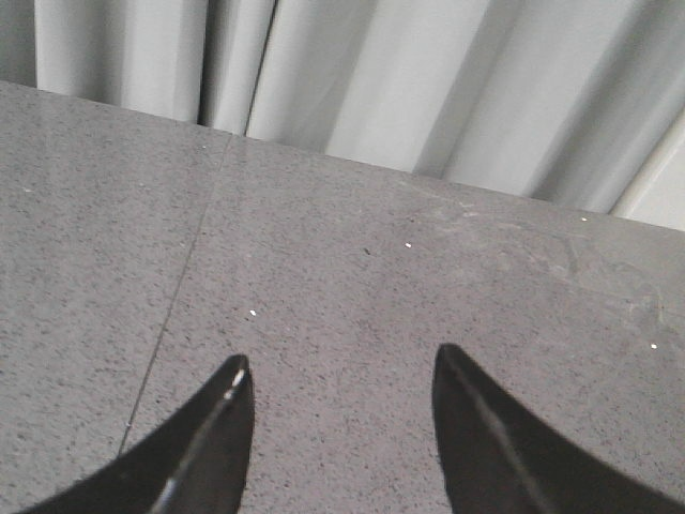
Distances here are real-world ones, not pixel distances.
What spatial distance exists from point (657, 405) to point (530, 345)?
117 mm

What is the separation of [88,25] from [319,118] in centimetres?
28.2

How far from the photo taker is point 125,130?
59.8cm

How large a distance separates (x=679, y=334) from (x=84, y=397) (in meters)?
0.569

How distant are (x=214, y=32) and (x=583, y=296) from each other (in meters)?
0.506

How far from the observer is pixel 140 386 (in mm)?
355

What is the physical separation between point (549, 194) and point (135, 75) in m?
0.573

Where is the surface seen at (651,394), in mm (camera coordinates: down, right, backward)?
(135, 281, -478)

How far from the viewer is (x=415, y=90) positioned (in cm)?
64.8

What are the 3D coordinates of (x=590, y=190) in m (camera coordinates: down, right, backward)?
(-0.076, 0.353, -0.747)

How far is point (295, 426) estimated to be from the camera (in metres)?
0.361

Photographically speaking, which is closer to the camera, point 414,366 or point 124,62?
point 414,366

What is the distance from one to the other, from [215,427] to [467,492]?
0.131 feet

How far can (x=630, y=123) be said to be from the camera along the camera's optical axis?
0.692 m

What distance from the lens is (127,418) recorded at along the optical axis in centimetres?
33.6

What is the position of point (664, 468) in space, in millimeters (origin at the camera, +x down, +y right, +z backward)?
(175, 253, -414)

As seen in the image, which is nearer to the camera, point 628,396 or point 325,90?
point 628,396

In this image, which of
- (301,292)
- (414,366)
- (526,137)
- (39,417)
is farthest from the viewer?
(526,137)

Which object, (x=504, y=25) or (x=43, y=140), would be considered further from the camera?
(x=504, y=25)

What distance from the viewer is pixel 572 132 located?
2.283 feet

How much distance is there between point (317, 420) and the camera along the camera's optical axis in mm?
369

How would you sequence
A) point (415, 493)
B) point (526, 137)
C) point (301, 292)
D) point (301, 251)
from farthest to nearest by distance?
point (526, 137), point (301, 251), point (301, 292), point (415, 493)

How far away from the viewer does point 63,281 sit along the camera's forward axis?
40.8 cm
